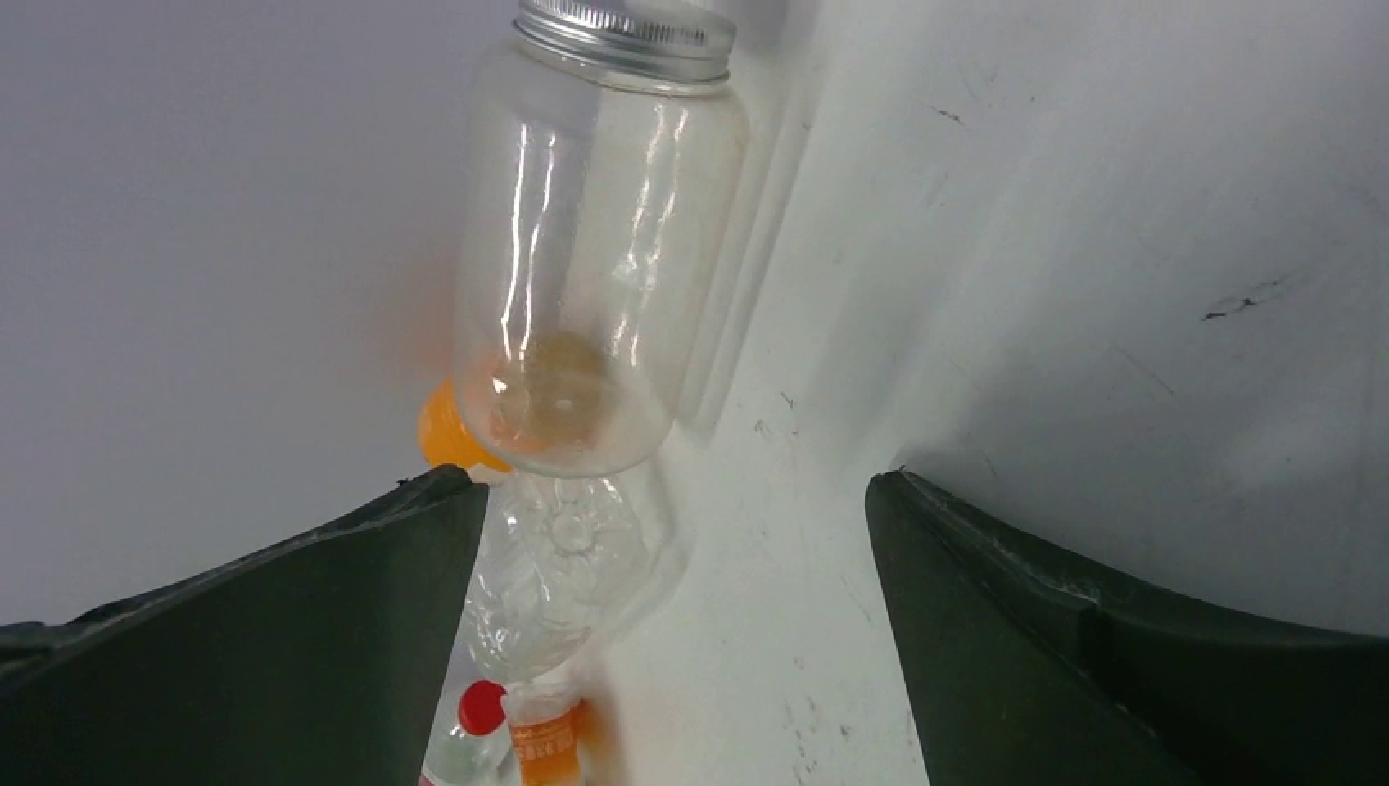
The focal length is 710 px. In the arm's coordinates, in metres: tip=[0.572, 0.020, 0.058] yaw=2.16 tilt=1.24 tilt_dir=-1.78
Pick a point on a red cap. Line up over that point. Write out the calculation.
Red cap: at (479, 703)
Going straight down, the gripper lands at: (844, 459)
Gap right in the image ≈ -0.306 m
Gap up in the image ≈ -0.217 m
Image right, in the arm's axes = (cos(yaw), sin(yaw)) = (cos(2.16), sin(2.16)) = (-0.556, 0.831)
Image up, in the arm's axes = (-sin(yaw), cos(yaw)) = (-0.831, -0.556)
Move = gap right * image right + gap up * image up = -0.306 * (-0.556, 0.831) + (-0.217) * (-0.831, -0.556) = (0.350, -0.134) m
Goal = tip + move = (0.572, 0.020) + (0.350, -0.134) = (0.922, -0.114) m
Length of the move = sqrt(0.350^2 + (-0.134)^2) = 0.375 m
Lined up before moving (within 0.02 m)? 0.375 >= 0.02, so no
